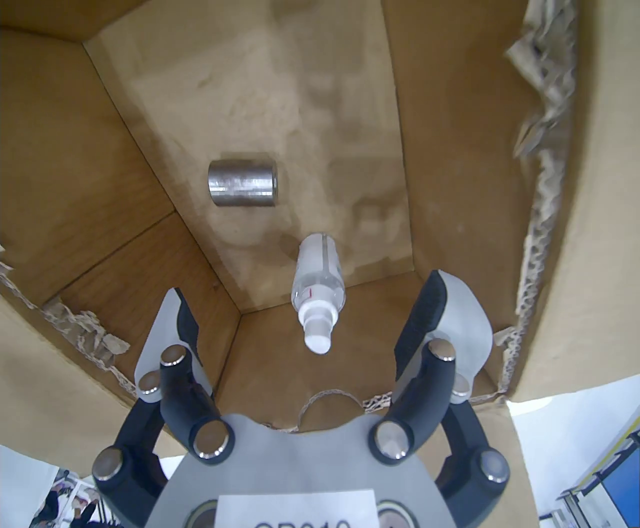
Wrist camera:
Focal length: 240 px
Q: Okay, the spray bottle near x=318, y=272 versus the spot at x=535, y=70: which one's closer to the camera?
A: spot at x=535, y=70
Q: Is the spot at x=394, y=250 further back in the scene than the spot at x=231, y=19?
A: Yep.
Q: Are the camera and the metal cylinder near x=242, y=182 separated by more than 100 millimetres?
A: Yep.
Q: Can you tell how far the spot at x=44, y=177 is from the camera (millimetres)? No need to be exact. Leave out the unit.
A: 126
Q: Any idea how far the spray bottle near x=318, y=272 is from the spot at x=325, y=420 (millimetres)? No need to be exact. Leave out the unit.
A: 104
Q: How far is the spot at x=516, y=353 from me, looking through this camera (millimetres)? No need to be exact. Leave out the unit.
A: 123
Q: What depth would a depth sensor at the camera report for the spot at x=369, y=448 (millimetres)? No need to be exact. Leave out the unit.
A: 58
